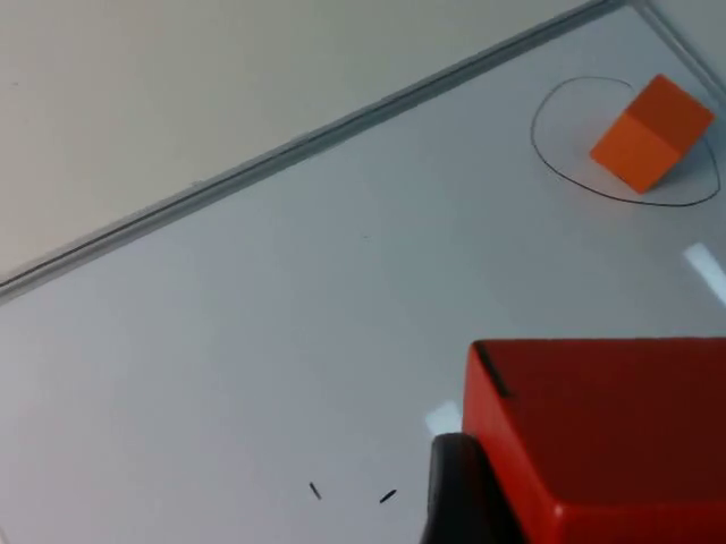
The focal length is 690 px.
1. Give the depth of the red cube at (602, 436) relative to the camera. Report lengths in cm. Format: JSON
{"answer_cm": 9.0}
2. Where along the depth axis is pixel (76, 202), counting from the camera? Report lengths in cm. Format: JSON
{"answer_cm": 44.4}
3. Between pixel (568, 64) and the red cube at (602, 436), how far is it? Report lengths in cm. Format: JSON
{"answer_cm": 51.7}
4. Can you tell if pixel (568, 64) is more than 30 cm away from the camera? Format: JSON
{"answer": true}
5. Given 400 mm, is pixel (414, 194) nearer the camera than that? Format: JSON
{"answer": false}
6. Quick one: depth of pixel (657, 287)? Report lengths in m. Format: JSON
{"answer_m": 0.483}
